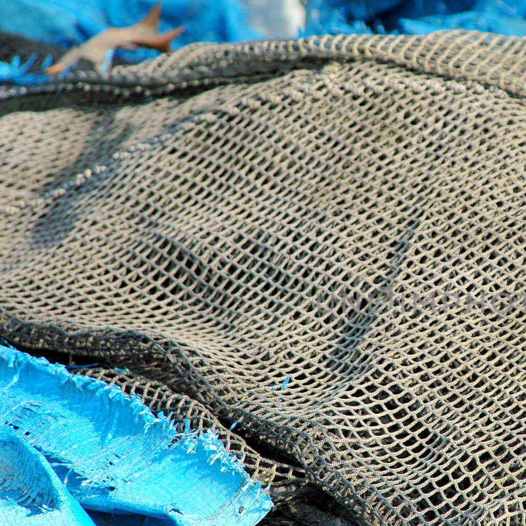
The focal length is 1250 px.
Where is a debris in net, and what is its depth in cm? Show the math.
Location: (119, 39)
Endpoints: (45, 72), (182, 26)
Size in the image = √((182 − 45)² + (72 − 26)²) = 145 px
Actual size ≈ 11.0 cm
Depth = focal length × actual size ÷ size in the image = 1250 × 11.0 ÷ 145 = 94.8 cm
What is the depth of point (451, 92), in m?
0.77
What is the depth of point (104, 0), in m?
0.97
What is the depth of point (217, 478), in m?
0.66
